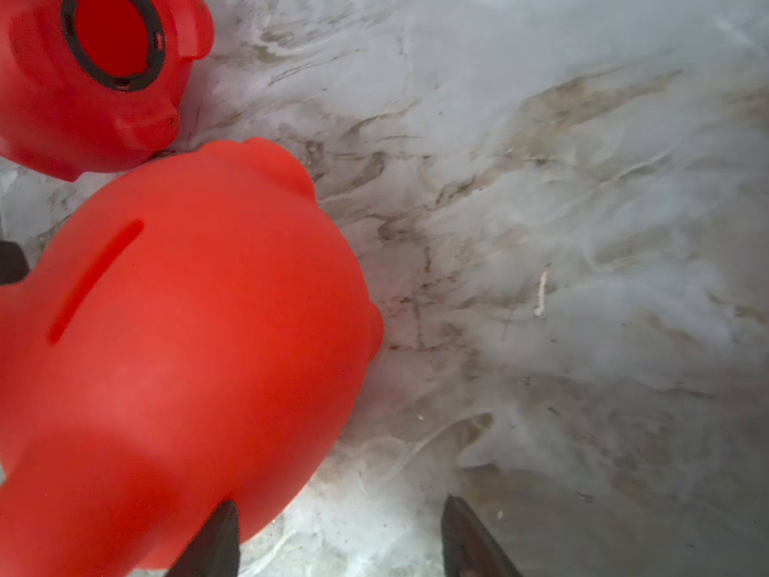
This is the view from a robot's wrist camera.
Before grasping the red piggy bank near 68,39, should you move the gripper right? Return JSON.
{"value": false}

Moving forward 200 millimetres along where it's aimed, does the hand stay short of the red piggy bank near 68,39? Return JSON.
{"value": false}

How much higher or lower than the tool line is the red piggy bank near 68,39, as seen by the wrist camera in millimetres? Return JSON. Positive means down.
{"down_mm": -105}

